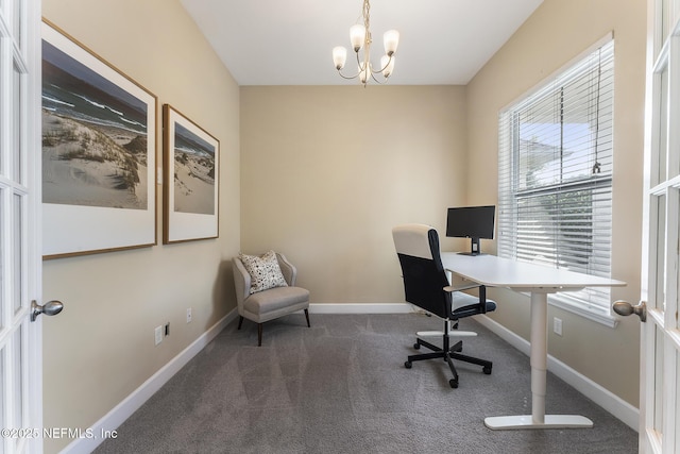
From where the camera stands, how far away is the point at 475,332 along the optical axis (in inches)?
111

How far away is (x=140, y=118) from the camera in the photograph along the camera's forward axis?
1675 millimetres

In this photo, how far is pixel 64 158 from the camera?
4.00ft

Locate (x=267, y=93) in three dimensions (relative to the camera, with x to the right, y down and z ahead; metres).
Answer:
(-0.89, -1.64, 3.36)

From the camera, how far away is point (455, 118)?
3.39 meters

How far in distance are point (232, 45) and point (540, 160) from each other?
298 cm

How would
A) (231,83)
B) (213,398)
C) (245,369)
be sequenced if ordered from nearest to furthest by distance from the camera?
(213,398), (245,369), (231,83)

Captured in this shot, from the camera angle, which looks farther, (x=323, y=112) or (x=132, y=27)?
(x=323, y=112)

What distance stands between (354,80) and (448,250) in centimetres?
238

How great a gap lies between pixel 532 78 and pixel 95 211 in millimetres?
3214

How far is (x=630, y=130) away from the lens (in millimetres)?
1542

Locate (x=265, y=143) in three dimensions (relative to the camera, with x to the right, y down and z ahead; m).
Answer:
(-0.92, -1.03, 3.38)

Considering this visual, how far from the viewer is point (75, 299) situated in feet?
4.22

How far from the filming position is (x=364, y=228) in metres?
3.41

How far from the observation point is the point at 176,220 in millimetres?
2053

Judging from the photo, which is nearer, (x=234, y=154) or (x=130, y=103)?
(x=130, y=103)

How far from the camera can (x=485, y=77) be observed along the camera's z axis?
301cm

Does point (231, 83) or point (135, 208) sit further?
point (231, 83)

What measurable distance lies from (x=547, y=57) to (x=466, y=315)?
2.08m

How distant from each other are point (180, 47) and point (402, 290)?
323 cm

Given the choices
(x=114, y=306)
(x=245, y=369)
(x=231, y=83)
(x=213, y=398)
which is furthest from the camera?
(x=231, y=83)

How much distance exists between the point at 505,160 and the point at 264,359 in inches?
115

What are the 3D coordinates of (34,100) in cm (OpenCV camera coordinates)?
(-81, -34, 73)
